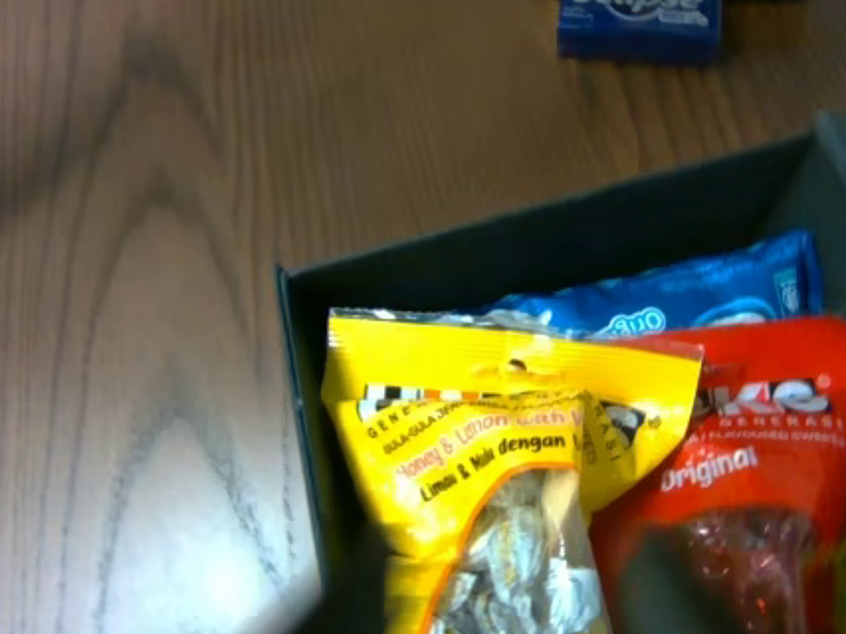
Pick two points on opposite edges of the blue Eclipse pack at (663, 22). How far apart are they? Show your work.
True size ≈ 7.5 cm
Opposite edges: (559, 22), (720, 22)
Size in pixels = 720 - 559 = 161 px
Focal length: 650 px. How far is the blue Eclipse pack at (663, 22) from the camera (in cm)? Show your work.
Depth = focal length * true size / size in pixels = 650 * 7.5 / 161 = 30.3 cm
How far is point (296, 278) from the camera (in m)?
0.198
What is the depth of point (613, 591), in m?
0.174
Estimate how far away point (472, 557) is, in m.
0.161
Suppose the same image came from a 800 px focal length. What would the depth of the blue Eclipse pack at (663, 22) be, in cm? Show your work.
Depth = focal length * true size / size in pixels = 800 * 7.5 / 161 = 37.3 cm
